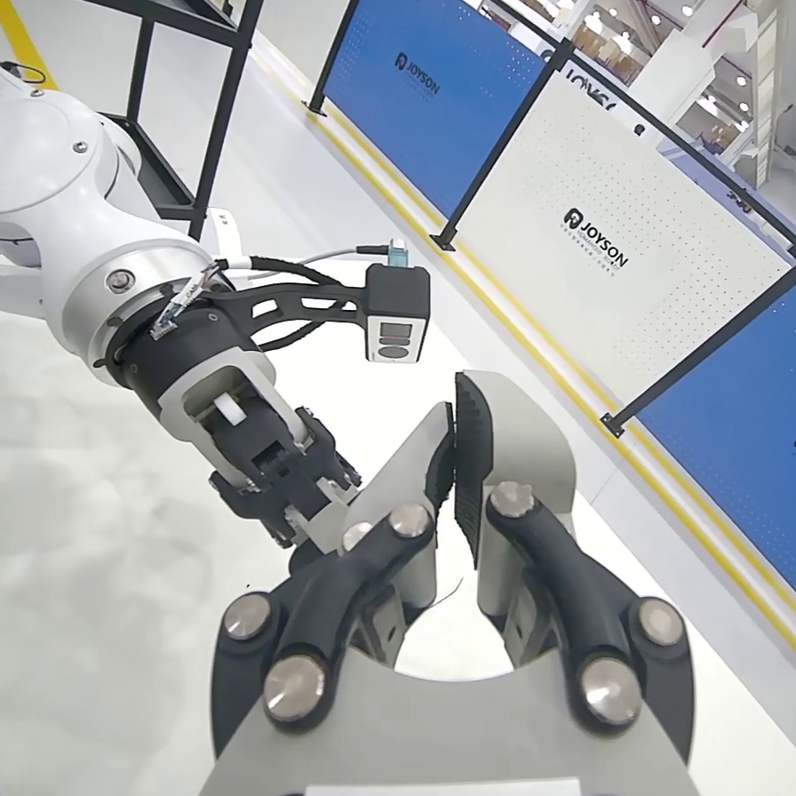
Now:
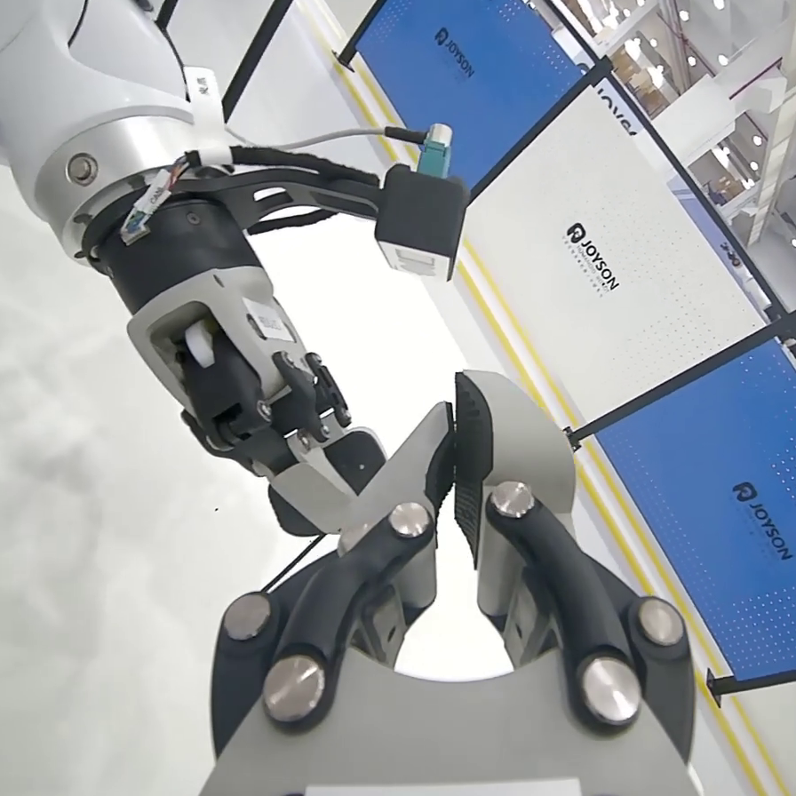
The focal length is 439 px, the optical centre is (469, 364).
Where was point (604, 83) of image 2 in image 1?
[570, 65]
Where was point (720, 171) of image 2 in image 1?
[711, 121]
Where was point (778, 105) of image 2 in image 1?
[754, 41]
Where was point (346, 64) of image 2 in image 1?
[318, 110]
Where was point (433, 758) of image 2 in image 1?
on the gripper
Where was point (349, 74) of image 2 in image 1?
[322, 119]
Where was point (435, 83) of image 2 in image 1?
[404, 106]
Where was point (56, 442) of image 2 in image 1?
[77, 550]
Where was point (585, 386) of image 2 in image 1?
[616, 368]
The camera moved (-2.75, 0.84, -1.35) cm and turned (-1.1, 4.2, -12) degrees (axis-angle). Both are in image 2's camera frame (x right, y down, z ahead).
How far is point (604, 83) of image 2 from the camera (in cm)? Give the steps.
In image 1: (570, 65)
Lens distortion: too large to triangulate
Estimated depth: about 158.1 cm
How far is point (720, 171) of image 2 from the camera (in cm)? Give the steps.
In image 1: (711, 121)
Lens distortion: too large to triangulate
Estimated depth: about 526.3 cm
